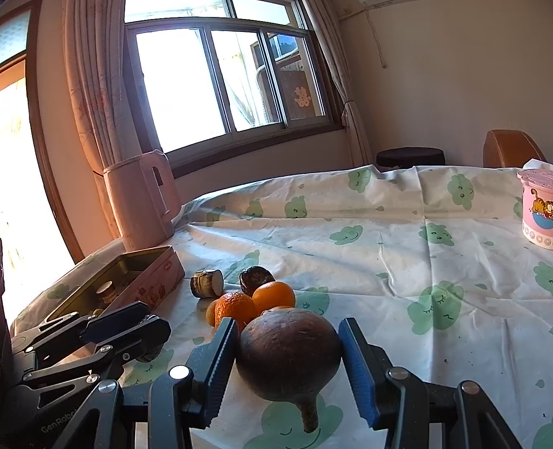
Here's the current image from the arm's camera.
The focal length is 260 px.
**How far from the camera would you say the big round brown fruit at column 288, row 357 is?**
3.4 in

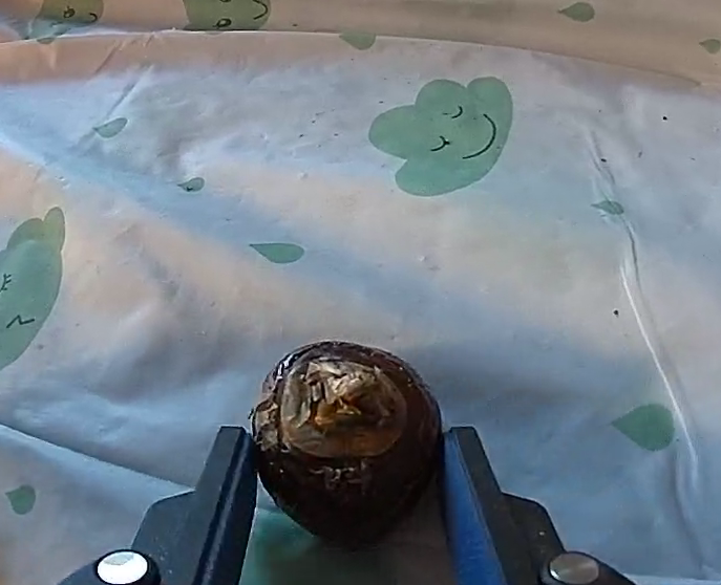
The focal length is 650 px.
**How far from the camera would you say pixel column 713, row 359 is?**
5.2 in

